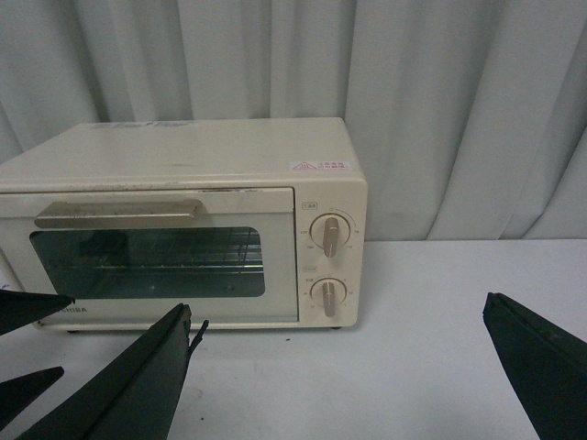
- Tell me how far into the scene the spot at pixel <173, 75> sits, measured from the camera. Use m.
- I'd say 0.469 m.
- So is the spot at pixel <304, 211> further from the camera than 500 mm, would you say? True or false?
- false
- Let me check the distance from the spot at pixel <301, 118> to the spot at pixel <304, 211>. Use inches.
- Estimated: 8.3 in.
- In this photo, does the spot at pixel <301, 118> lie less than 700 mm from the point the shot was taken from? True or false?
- true
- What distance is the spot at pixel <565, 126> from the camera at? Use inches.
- That's 18.8 in.
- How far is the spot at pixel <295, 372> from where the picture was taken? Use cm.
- The spot at pixel <295, 372> sits about 37.1 cm away.
